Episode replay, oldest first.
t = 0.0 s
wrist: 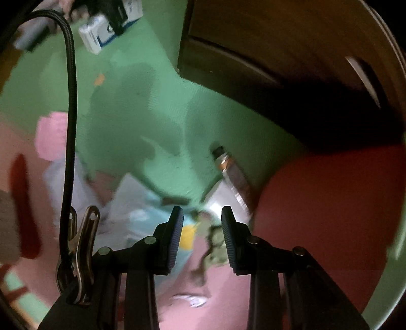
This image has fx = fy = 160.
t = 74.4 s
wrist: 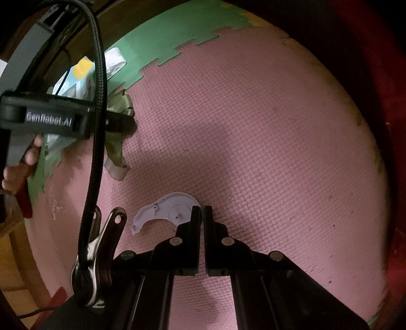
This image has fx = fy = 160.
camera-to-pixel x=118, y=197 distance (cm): 15.6
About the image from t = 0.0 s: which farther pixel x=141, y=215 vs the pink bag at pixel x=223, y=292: pink bag at pixel x=223, y=292
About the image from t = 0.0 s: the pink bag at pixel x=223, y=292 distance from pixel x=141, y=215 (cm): 22.2
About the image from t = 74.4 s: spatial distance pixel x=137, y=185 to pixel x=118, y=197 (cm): 3.2
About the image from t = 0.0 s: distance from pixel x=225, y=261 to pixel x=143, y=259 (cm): 21.0
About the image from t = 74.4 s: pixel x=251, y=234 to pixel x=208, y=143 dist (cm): 8.8
